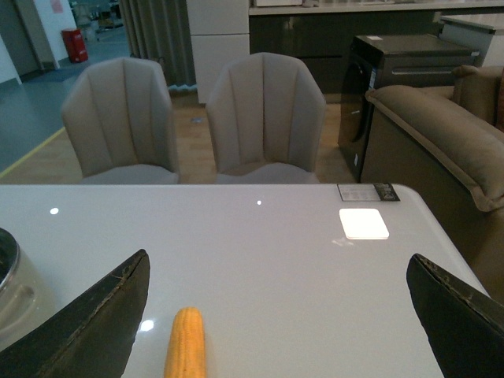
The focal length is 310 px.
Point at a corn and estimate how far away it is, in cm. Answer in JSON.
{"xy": [187, 342], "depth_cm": 39.0}
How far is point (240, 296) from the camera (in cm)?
51.8
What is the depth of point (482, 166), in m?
0.974
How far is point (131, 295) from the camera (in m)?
0.086
